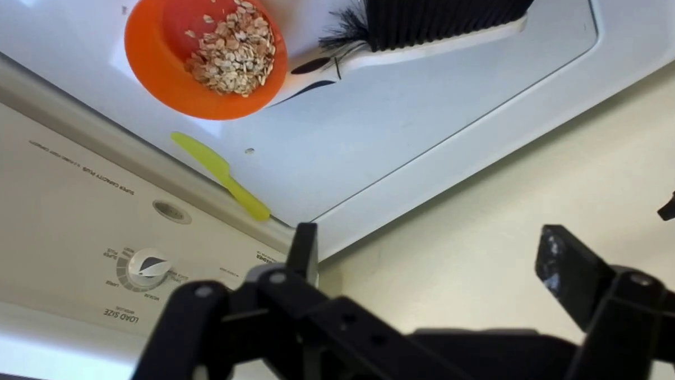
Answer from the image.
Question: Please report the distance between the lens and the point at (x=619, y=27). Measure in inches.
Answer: I'd estimate 16.9 inches.

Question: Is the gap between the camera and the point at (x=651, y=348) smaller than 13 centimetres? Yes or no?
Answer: yes

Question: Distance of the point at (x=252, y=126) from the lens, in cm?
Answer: Somewhere near 44.1 centimetres.

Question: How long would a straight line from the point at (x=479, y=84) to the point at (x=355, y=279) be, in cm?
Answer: Around 38.0 centimetres, point to point.

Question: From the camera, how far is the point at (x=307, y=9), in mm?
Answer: 357 millimetres, roughly.

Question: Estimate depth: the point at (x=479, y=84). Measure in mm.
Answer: It's roughly 456 millimetres from the lens.

